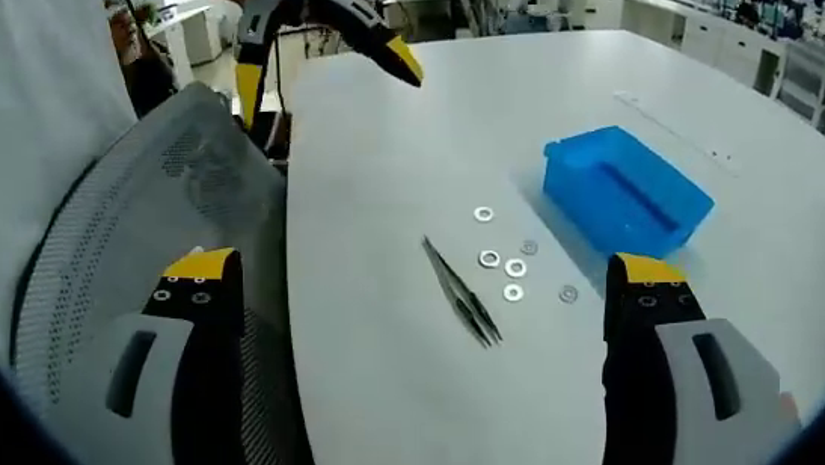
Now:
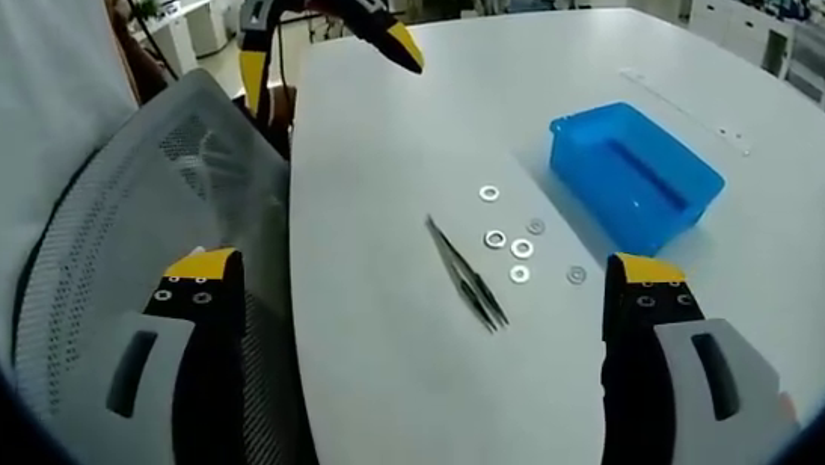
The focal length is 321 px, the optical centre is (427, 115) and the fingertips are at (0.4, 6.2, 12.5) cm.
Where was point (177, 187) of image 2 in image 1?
[174, 199]
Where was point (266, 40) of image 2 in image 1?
[263, 53]
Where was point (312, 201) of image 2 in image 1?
[310, 216]
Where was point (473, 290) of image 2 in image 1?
[469, 307]
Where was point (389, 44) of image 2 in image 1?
[388, 58]
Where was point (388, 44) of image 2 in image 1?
[387, 58]
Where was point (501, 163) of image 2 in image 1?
[495, 185]
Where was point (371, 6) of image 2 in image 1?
[369, 21]
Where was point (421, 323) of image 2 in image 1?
[417, 340]
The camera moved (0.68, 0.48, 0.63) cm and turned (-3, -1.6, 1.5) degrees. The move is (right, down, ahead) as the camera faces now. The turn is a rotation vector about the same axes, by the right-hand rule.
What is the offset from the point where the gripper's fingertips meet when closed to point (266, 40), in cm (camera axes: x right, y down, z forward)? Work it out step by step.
Same point in image 1: (263, 53)
Lens distortion: too large to triangulate
Depth by eye ≈ 22.4 cm
Right of the camera ≈ -12.6 cm
Down from the camera ≈ -5.9 cm
From the fingertips = (right, down, depth) - fingertips = (-12.6, -5.9, 22.4) - (0.4, 6.2, 12.5) = (-13.0, -12.1, 9.9) cm
If I closed now, would that point be between the fingertips? no
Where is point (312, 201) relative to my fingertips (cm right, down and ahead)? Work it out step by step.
Same point in image 1: (310, 216)
Lens distortion: too large to triangulate
Depth by eye ≈ 30.8 cm
Right of the camera ≈ -11.8 cm
Down from the camera ≈ 8.9 cm
From the fingertips = (right, down, depth) - fingertips = (-11.8, 8.9, 30.8) - (0.4, 6.2, 12.5) = (-12.2, 2.7, 18.3) cm
If I closed now, would that point be between the fingertips? no
